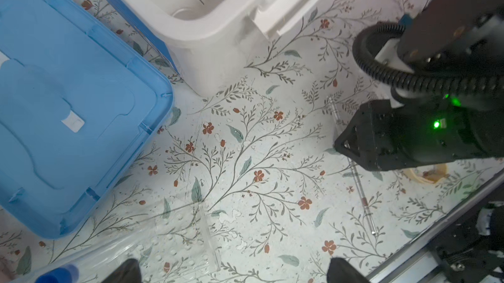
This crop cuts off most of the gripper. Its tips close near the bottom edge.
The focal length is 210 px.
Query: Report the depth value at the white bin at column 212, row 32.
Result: The white bin at column 212, row 32 sits 13.4 cm from the camera.
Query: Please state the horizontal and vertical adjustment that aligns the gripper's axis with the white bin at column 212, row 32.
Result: Aligning the claw with the white bin at column 212, row 32 in the gripper's own frame takes 1.4 cm left and 9.1 cm up.
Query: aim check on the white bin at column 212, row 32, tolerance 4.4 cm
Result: No
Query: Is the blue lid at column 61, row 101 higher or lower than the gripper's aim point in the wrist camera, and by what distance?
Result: In the gripper's own frame, the blue lid at column 61, row 101's up/down displacement from the approach line is 1.4 cm up.
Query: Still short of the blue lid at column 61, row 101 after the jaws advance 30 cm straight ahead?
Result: No
